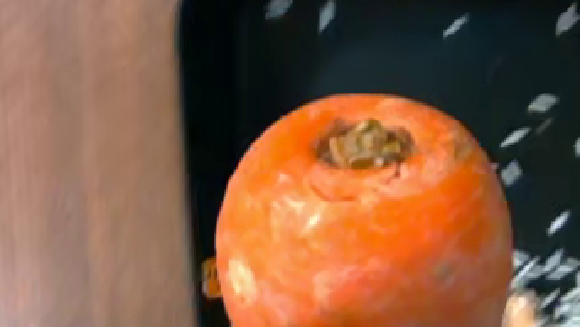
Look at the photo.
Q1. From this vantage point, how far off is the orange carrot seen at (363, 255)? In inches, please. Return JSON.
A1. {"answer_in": 2.3}

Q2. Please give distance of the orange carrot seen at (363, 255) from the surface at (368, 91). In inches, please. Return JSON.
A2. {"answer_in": 4.6}

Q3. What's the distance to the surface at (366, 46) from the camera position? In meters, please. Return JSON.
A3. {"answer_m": 0.166}

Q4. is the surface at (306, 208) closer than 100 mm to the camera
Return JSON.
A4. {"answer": true}

